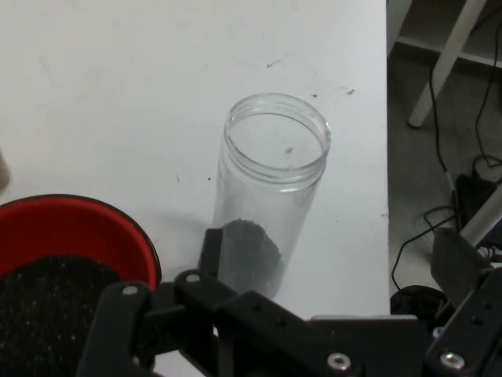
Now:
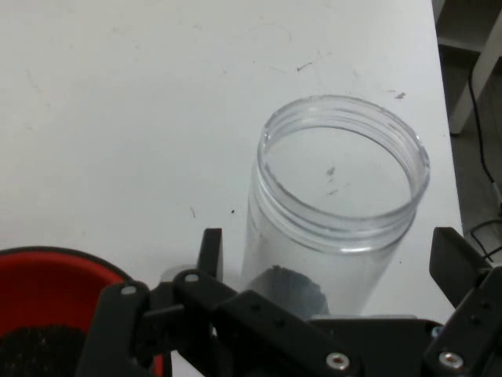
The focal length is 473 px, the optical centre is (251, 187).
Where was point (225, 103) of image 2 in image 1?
[206, 91]
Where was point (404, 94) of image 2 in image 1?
[353, 91]
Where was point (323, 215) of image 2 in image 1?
[262, 167]
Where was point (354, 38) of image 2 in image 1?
[316, 41]
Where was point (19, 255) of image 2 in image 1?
[48, 200]
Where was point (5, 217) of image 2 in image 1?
[27, 176]
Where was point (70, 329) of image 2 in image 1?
[83, 258]
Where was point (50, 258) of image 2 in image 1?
[72, 202]
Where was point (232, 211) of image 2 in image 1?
[209, 178]
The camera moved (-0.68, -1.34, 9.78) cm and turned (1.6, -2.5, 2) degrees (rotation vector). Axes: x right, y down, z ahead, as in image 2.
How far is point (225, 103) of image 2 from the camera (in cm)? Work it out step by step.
In image 1: (206, 91)
Lens distortion: small
Without the rotation = (206, 91) rotated by (-1.6, 2.5, -2) degrees = (224, 106)
Shift in y = 106 − 103 = 3 px, too small to triangulate
Estimated depth ≈ 44.1 cm
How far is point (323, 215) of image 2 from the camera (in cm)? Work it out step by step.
In image 1: (262, 167)
Lens distortion: small
Without the rotation = (262, 167) rotated by (-1.6, 2.5, -2) degrees = (282, 179)
Shift in x = 282 − 323 = -41 px
Pixels from centre = 282 − 251 = 31 px
Depth = (focal length × move right − pixels from centre × move ahead) / shift = (473 × (-0.68) − 31 × 9.78) / (-41) = (-321.64 − 303.18) / (-41) = -624.82 / (-41) = 15.2 cm
